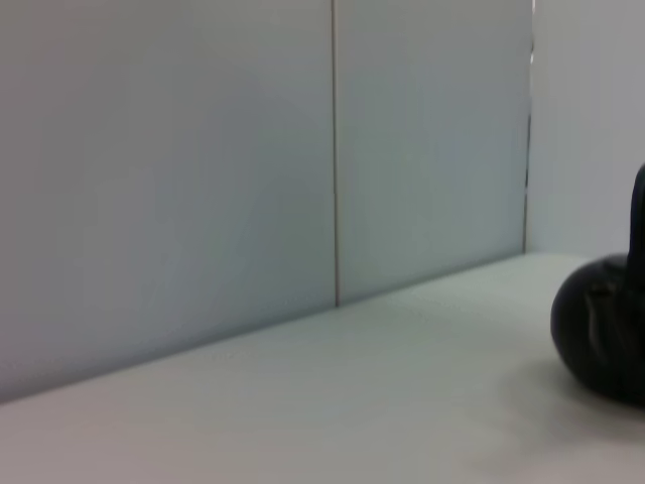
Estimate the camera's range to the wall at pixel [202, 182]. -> About 0.51 m
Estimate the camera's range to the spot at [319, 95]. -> About 0.59 m
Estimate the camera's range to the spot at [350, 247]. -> About 0.65 m
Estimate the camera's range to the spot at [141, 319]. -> About 0.49 m
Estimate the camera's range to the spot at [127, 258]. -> About 0.48 m
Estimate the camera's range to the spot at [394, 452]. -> About 0.35 m
